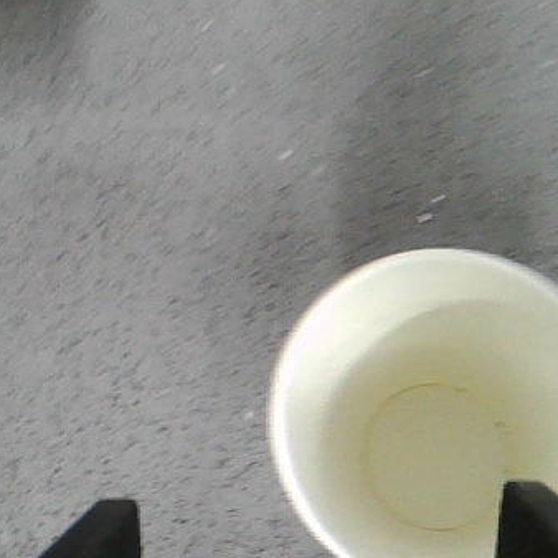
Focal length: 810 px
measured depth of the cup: 311 millimetres
